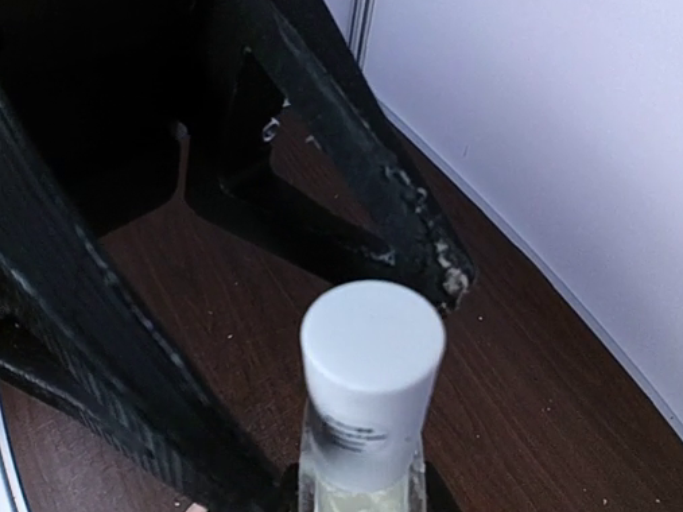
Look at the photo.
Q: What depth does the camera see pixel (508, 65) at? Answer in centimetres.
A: The camera sees pixel (508, 65) at a depth of 57.0 centimetres.
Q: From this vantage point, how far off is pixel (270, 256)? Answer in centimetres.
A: From the lens, pixel (270, 256) is about 57.3 centimetres away.
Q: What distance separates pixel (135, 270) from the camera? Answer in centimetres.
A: In this image, the depth of pixel (135, 270) is roughly 53.5 centimetres.
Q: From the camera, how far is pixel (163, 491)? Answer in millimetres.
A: Along the camera's viewing axis, pixel (163, 491) is 386 millimetres out.
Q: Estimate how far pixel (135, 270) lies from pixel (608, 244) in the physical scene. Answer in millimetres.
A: Taking depth into account, pixel (608, 244) and pixel (135, 270) are 615 millimetres apart.
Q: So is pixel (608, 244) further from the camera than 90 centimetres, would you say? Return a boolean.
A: false
